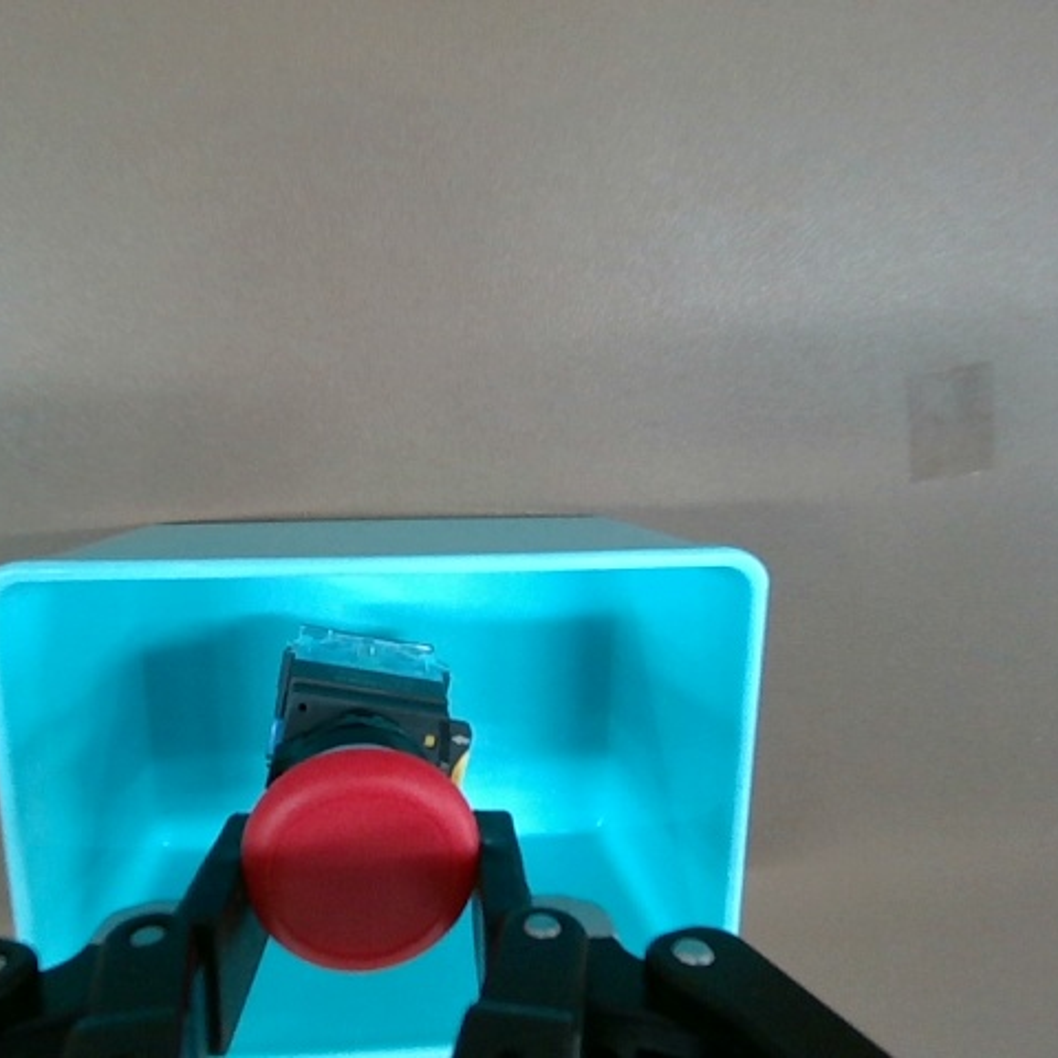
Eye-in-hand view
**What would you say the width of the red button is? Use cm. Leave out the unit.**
3.7

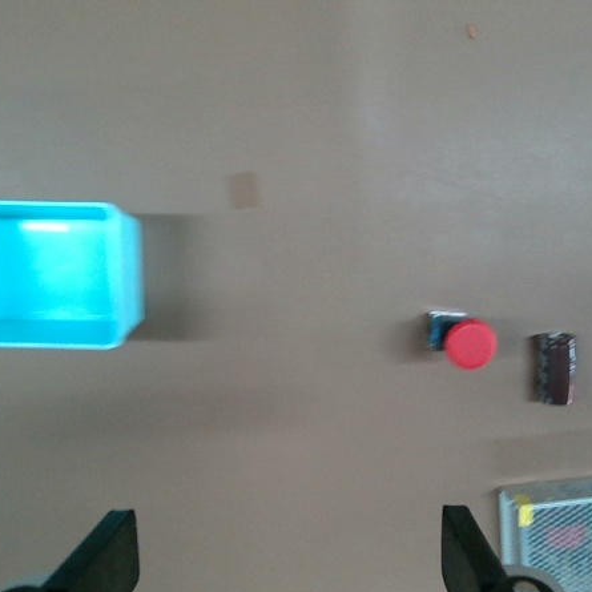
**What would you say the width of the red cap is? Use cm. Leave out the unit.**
3.8

